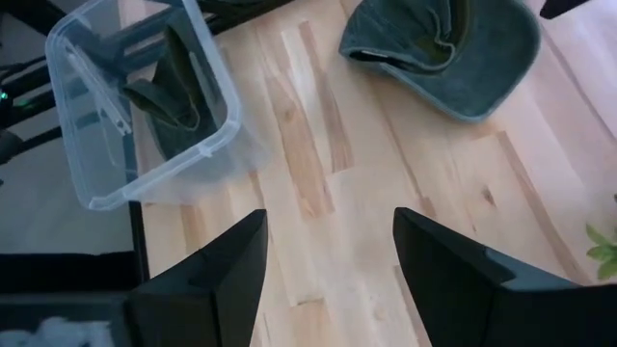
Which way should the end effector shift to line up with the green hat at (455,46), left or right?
right
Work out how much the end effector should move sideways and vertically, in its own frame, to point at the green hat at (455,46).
right: 0.170 metres / up: 0.066 metres
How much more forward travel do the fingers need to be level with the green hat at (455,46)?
0.317 metres
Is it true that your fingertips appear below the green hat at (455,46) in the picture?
yes
